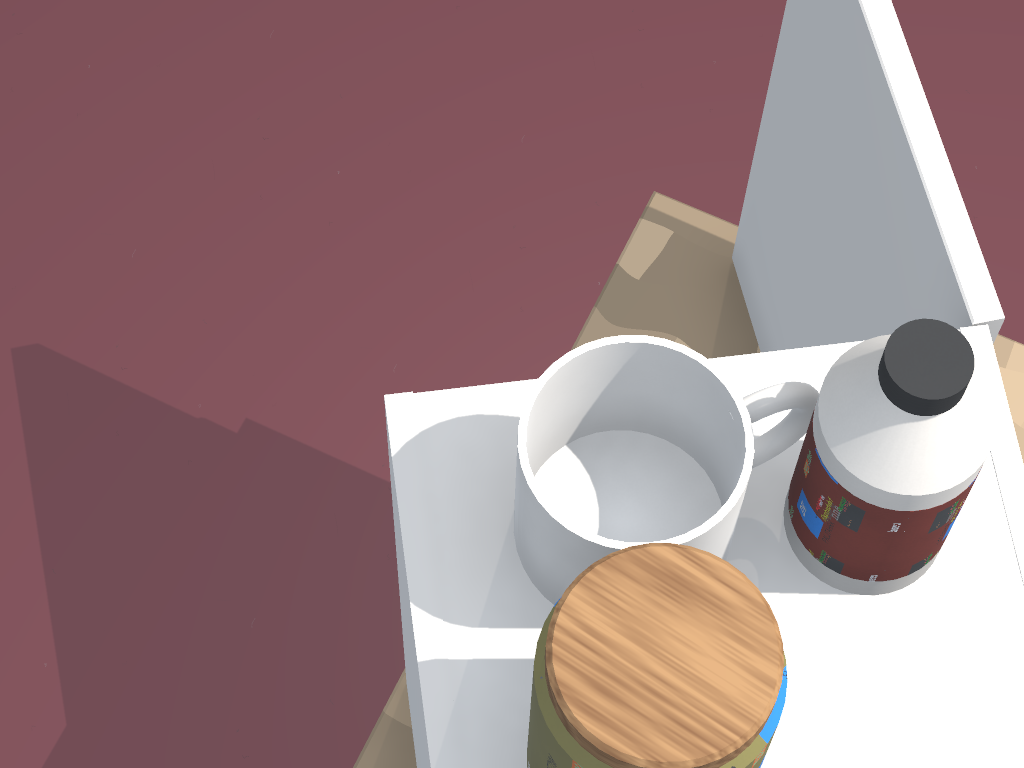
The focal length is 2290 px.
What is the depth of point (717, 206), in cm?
214.2
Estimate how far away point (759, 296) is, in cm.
129.2
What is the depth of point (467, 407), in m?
0.906
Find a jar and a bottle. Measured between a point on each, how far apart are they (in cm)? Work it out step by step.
Jar: at (657, 666), depth ≈ 72.8 cm
Bottle: at (889, 458), depth ≈ 78.0 cm
Offset across the image ≈ 10.4 cm
Depth offset = 78.0 - 72.8 = 5.2 cm
Straight-line distance = sqrt(offset across the image^2 + depth offset^2) = sqrt(10.4^2 + 5.2^2) = 11.6 cm
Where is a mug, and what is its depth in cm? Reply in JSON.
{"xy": [638, 454], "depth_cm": 89.4}
